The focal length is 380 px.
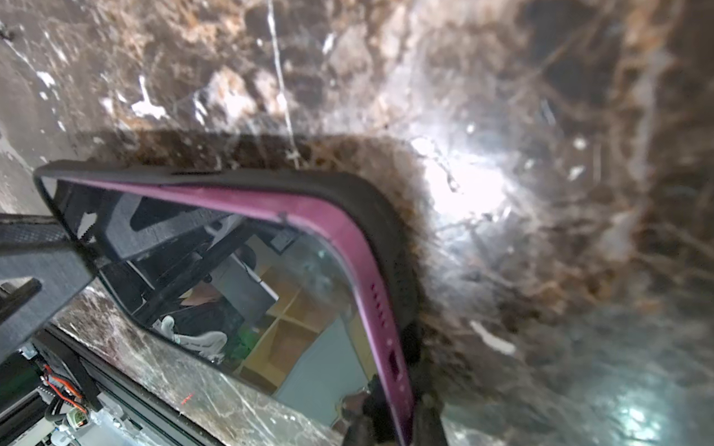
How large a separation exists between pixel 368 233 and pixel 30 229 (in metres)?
0.16

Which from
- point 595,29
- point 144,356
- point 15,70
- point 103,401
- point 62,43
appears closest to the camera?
point 595,29

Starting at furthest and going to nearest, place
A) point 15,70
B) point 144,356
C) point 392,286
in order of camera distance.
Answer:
point 144,356, point 15,70, point 392,286

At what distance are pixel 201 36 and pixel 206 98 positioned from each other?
0.54 inches

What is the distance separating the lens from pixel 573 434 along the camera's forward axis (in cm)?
7.6

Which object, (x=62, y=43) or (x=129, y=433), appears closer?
(x=62, y=43)

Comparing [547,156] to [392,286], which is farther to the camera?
[392,286]

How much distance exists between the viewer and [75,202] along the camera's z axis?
0.14m

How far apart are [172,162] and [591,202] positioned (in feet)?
0.36

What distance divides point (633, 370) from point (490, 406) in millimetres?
34

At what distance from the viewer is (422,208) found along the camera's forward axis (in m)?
0.07

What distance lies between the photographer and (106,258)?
0.492 ft

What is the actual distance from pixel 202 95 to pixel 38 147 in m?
0.12

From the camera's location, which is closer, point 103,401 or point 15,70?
point 15,70

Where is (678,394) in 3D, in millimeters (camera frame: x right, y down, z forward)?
(54, 27, 59)

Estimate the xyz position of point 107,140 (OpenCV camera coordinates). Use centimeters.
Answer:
(-8.2, -2.6, 13.4)

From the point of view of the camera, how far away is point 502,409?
0.279 ft

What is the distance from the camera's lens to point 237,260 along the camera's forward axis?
10.9 centimetres

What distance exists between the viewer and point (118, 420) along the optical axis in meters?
0.35

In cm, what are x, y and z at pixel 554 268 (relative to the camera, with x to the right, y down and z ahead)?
(3.4, 0.7, 6.2)

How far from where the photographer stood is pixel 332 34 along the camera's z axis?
0.07 metres

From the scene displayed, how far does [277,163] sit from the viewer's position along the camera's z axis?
90 mm
